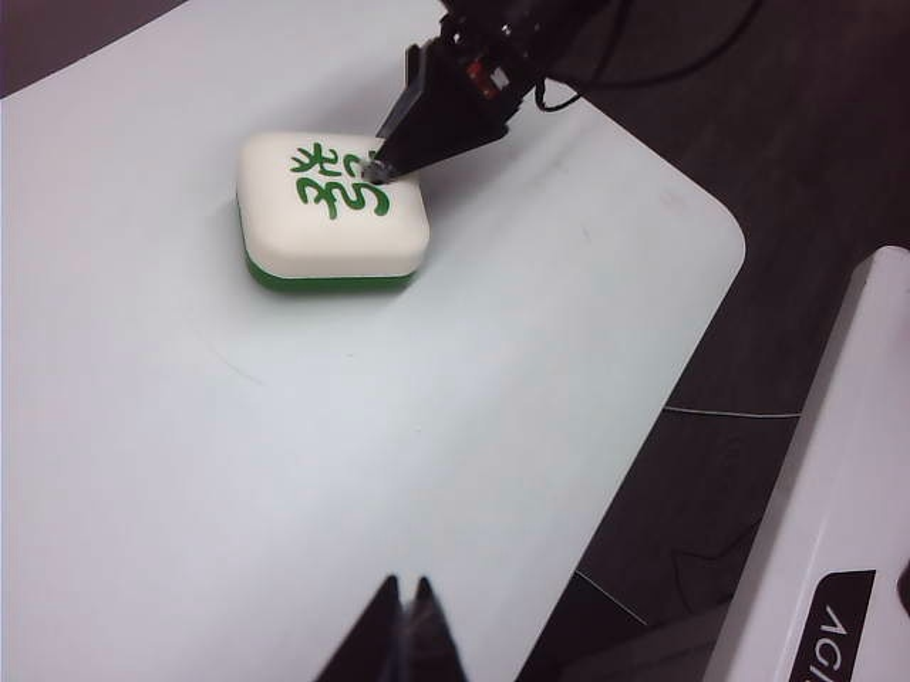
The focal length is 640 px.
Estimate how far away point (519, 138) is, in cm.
51.5
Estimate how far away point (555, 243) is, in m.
0.475
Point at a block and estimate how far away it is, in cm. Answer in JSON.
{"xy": [317, 223], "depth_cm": 35.5}
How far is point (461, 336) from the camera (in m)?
0.413
